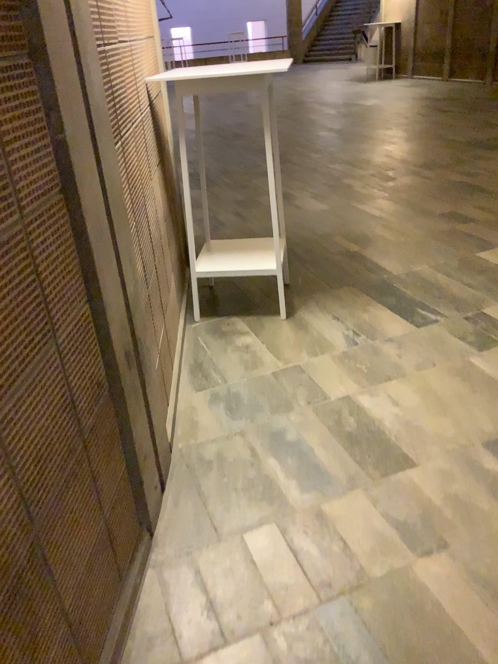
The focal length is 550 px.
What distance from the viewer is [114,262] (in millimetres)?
1493

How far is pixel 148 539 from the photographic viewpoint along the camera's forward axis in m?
1.61

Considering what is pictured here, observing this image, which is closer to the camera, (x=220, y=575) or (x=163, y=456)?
(x=220, y=575)

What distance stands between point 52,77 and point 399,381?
5.68ft

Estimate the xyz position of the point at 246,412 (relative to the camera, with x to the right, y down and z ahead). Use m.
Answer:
(-0.01, 0.35, 2.19)

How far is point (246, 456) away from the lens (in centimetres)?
197

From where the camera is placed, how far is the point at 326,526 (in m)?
1.67

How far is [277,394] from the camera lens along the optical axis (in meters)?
2.28

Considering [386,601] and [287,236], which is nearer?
[386,601]

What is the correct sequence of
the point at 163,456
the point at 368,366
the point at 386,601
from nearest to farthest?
the point at 386,601
the point at 163,456
the point at 368,366

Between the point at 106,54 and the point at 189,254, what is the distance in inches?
48.3

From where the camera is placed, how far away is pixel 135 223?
6.06 ft

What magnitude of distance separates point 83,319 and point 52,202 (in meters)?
0.27

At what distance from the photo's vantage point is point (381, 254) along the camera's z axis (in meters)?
3.54

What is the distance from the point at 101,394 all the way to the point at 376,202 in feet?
11.7

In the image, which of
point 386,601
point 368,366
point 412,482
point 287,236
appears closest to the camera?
point 386,601

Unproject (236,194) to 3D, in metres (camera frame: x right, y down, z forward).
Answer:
(-0.10, -1.14, 4.81)

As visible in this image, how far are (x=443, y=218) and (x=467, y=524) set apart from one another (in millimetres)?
2847

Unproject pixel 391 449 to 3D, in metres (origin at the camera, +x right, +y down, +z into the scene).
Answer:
(0.51, 0.44, 1.94)

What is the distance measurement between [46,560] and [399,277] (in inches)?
102

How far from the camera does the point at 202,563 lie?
5.20ft

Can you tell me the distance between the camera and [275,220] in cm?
294

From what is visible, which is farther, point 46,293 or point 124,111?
point 124,111
